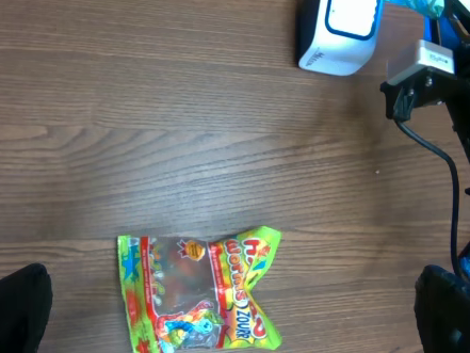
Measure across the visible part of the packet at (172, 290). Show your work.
Physical span: about 13.7 cm
Endpoints: (122, 292), (251, 288)
Span in pixels = sqrt((251 - 122)^2 + (292 - 288)^2) = 129 px
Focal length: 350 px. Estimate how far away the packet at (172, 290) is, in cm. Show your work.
Distance from the camera = focal length * physical span / span in pixels = 350 * 13.7 / 129 = 37.2 cm
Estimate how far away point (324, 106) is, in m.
0.483
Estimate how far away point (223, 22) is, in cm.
45.9
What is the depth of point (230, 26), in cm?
46.2
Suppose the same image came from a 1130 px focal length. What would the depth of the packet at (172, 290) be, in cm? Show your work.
Distance from the camera = focal length * physical span / span in pixels = 1130 * 13.7 / 129 = 120.0 cm
